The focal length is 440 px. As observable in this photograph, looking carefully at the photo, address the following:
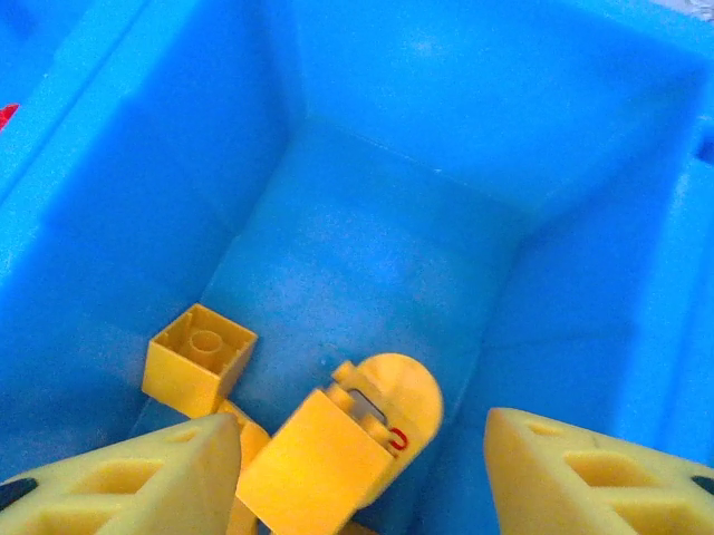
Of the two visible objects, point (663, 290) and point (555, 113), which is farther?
point (555, 113)

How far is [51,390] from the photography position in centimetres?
12.5

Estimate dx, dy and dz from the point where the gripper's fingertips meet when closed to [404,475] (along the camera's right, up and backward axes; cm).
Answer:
(1.9, -5.4, -9.3)

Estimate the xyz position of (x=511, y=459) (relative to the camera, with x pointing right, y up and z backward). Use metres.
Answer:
(0.028, -0.035, -0.079)

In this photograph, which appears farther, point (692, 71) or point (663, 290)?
point (692, 71)

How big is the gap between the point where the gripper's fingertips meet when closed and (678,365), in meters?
0.070

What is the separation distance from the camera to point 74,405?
13.8 cm

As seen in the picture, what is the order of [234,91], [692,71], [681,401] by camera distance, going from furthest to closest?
1. [234,91]
2. [692,71]
3. [681,401]

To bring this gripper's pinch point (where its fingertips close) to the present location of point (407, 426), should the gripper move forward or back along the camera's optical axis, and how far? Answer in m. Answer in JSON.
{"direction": "forward", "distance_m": 0.068}

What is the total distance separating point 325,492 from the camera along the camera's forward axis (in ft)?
0.411

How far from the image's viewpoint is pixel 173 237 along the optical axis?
0.156 metres

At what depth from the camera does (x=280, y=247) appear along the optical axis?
0.208 meters

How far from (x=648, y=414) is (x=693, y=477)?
0.104ft

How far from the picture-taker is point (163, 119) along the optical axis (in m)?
0.122

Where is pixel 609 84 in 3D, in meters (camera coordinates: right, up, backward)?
(0.078, 0.057, -0.134)

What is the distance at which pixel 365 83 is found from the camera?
18.4cm

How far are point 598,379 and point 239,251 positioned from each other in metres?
0.158

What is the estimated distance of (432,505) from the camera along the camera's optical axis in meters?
0.170

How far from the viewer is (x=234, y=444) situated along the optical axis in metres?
0.091

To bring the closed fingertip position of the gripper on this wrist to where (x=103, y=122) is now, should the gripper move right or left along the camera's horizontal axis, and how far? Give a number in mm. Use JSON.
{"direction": "left", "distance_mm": 62}

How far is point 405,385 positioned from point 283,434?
5.4cm

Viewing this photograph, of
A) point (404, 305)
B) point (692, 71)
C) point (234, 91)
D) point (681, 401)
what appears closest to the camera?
point (681, 401)

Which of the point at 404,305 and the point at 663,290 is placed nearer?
the point at 663,290

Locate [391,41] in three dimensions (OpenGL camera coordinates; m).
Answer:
(0.012, 0.083, -0.158)

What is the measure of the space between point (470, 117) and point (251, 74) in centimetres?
8.7

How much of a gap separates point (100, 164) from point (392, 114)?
0.127 metres

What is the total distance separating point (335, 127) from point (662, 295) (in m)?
0.167
